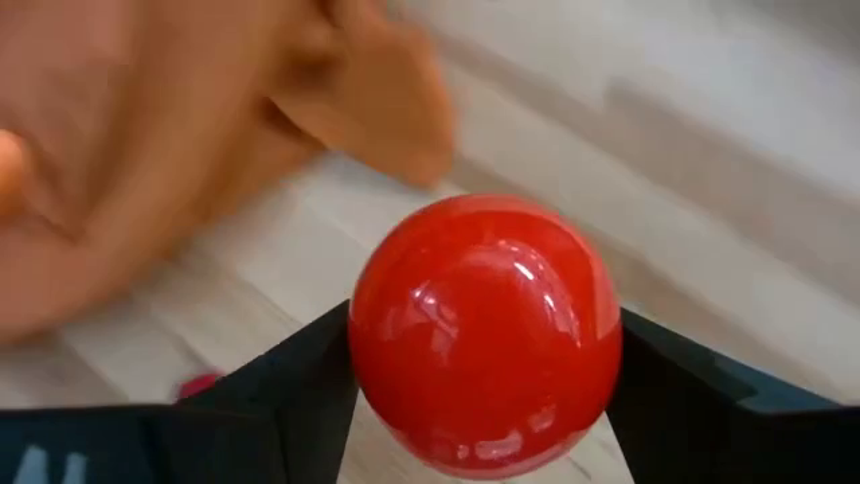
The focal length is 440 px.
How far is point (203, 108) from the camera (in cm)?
17.3
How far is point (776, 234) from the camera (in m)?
0.163
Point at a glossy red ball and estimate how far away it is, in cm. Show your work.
Position in the image: (484, 334)
Endpoints: (387, 236), (584, 433)
Span in the image = sqrt((584 - 387)^2 + (433 - 236)^2) = 279 px
True span: about 5.2 cm
Depth = focal length * true span / span in the image = 440 * 5.2 / 279 = 8.2 cm
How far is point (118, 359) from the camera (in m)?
0.228
